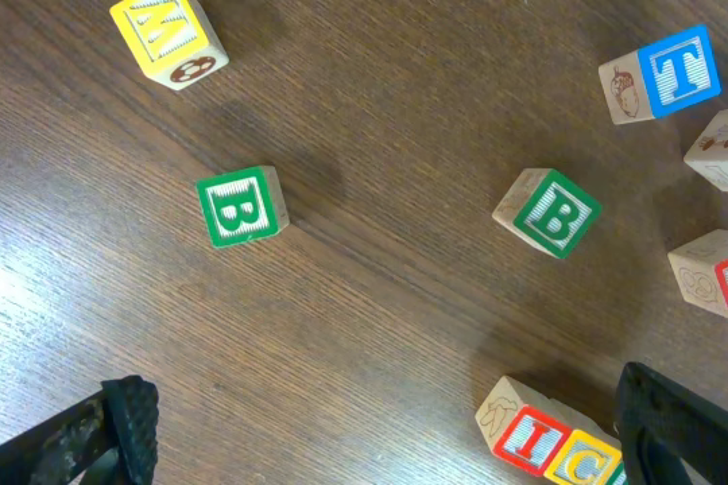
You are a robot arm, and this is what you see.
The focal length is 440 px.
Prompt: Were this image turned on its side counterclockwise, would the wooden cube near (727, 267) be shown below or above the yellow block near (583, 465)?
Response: above

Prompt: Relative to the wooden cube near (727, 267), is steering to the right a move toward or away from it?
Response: toward

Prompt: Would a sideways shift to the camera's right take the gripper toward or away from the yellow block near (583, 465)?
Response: toward

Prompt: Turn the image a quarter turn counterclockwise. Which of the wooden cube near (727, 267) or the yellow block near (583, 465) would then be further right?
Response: the yellow block

